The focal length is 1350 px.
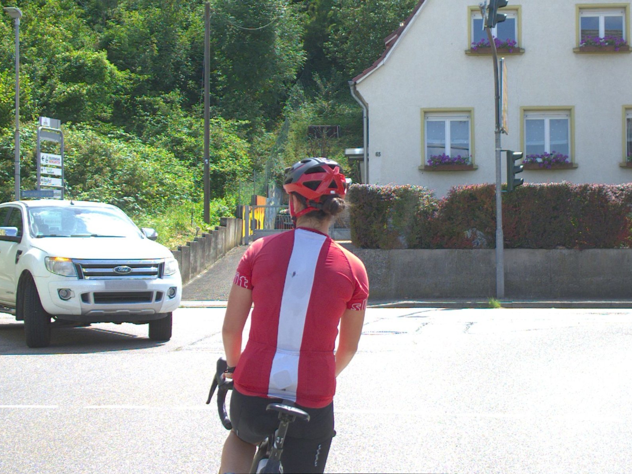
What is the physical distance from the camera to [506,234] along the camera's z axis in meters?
29.6

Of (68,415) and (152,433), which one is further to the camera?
(68,415)

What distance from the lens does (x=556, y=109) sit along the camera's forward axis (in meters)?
34.8

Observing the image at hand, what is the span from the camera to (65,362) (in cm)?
1455

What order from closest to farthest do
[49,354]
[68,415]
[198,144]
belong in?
[68,415] → [49,354] → [198,144]

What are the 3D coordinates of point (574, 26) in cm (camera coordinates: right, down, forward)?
(662, -535, 3462)

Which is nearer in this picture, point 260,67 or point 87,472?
point 87,472

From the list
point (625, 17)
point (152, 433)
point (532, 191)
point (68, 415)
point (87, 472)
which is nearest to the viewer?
point (87, 472)

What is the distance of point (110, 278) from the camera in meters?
16.2

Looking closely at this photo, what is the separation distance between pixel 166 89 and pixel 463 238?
27410 millimetres

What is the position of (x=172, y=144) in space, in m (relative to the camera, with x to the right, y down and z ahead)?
(-5.01, -3.21, 47.25)

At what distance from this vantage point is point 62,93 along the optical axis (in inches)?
1748

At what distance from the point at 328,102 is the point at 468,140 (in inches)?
1026

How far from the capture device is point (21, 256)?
17.3 meters

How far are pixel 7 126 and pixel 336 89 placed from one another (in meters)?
25.7

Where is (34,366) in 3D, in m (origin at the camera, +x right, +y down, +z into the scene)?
(-2.95, 1.35, 14.20)

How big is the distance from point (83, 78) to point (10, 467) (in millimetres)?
38337

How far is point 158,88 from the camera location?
52715 mm

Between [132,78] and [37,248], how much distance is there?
96.6 ft

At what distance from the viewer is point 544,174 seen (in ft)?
114

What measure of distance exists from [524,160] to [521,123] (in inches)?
233

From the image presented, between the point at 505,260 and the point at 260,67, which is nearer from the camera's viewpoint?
the point at 505,260

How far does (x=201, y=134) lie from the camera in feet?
158
